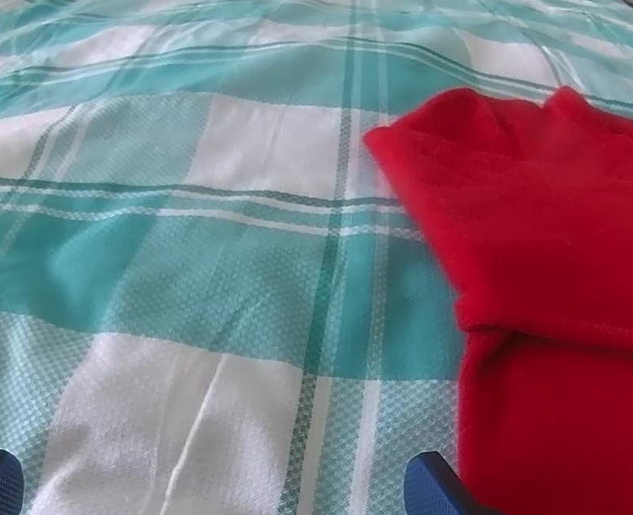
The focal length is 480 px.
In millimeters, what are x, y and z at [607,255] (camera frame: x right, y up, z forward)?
(129, 5, 185)

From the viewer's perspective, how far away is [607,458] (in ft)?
0.40

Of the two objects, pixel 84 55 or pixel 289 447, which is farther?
pixel 84 55

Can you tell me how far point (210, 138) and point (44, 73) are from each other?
216mm

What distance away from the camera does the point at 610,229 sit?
19.7cm

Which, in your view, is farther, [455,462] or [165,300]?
[165,300]

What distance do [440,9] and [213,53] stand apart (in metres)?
0.30

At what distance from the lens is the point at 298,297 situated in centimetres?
18.0

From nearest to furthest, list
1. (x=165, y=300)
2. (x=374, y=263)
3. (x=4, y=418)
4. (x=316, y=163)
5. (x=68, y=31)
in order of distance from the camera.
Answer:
1. (x=4, y=418)
2. (x=165, y=300)
3. (x=374, y=263)
4. (x=316, y=163)
5. (x=68, y=31)

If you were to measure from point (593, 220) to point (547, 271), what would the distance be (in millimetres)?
59

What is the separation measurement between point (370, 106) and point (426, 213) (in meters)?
0.10

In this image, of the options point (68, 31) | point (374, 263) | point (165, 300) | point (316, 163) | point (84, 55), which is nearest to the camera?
point (165, 300)

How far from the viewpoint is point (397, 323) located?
174 mm

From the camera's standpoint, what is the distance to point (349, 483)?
0.12 metres

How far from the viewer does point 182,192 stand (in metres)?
0.23

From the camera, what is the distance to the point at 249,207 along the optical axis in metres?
0.22

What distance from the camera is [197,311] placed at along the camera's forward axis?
6.67 inches

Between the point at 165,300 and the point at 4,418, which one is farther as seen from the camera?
the point at 165,300

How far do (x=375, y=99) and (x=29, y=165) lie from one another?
20.6 centimetres

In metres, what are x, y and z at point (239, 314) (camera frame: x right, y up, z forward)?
(-0.027, -0.020, 0.171)

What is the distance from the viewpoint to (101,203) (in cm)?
22.1

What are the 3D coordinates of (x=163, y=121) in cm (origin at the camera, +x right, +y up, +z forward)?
(-8.5, 8.0, 26.3)

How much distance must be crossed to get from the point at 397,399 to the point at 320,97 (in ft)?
0.64
